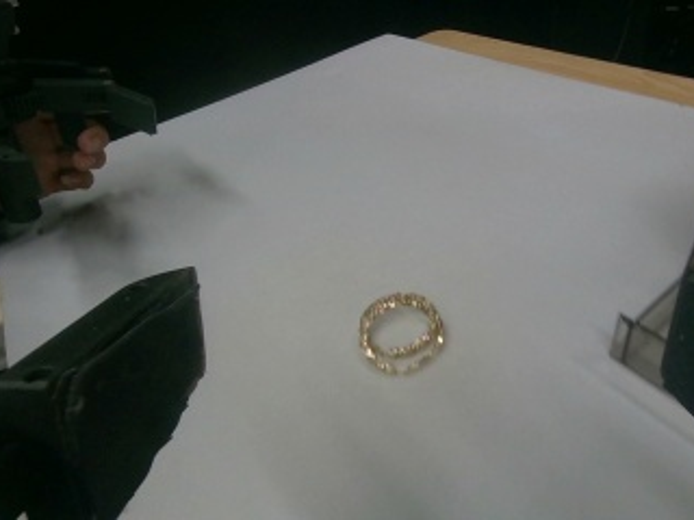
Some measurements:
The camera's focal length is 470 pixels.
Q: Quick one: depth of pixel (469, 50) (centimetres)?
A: The depth of pixel (469, 50) is 57.6 centimetres.
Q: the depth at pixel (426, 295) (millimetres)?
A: Pixel (426, 295) appears at a camera distance of 268 millimetres.
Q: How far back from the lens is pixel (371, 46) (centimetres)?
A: The camera sees pixel (371, 46) at a depth of 62.9 centimetres.
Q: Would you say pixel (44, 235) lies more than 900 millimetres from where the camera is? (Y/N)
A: N
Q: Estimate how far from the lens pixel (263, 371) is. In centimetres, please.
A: The camera is separated from pixel (263, 371) by 25.1 centimetres.
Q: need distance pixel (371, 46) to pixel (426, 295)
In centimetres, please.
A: The direct distance between pixel (371, 46) and pixel (426, 295) works out to 47.3 centimetres.
